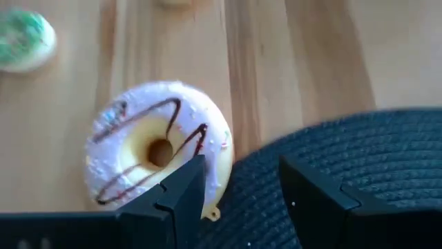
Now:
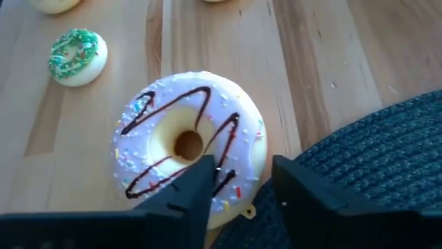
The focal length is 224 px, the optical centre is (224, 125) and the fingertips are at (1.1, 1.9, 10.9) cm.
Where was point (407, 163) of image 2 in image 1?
[328, 171]
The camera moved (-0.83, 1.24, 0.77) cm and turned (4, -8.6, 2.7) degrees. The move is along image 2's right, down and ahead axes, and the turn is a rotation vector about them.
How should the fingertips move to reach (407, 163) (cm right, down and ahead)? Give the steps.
Match in image 1: (328, 171)
Lens distortion: small, but the parallax is too slight for a reliable depth
Depth ≈ 9.9 cm
Right of the camera = (x − centre x) × depth ÷ focal length = (407 − 224) × 9.9 ÷ 224 = 8.1 cm
Down from the camera = (y − centre y) × depth ÷ focal length = (163 − 125) × 9.9 ÷ 224 = 1.7 cm
Offset = (right, down, depth) − fingertips = (8.1, 1.7, 9.9) − (1.1, 1.9, 10.9) = (7.0, -0.2, -1.0) cm
Would closing now pinch that exact spot? no
